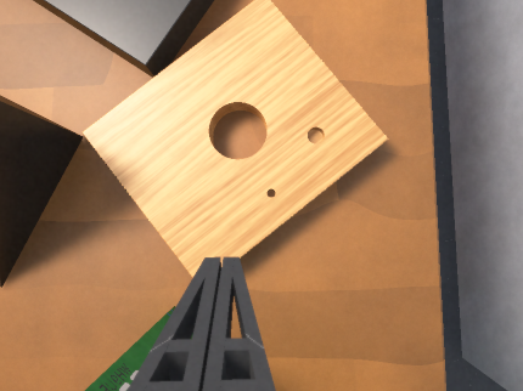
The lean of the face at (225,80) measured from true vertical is 90 degrees.
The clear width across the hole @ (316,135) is 1 centimeter.
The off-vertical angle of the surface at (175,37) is 0 degrees.
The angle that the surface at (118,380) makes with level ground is 90 degrees.
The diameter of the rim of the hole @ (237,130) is 4 centimeters.
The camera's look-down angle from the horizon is 87 degrees.
